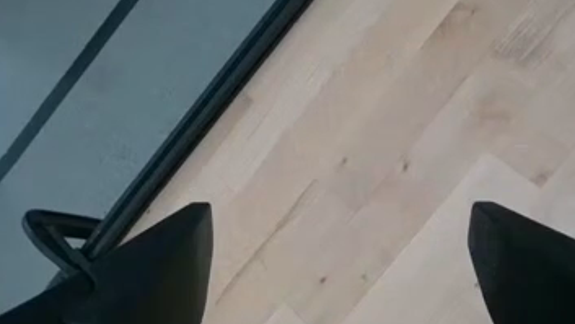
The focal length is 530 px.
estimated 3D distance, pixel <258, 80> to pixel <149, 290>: 42.3 centimetres
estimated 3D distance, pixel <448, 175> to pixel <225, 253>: 20.0 centimetres
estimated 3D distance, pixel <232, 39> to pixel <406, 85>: 118.8 centimetres
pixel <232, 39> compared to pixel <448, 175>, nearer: Pixel <448, 175>
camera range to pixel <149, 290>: 7.4 centimetres
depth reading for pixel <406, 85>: 42.9 centimetres
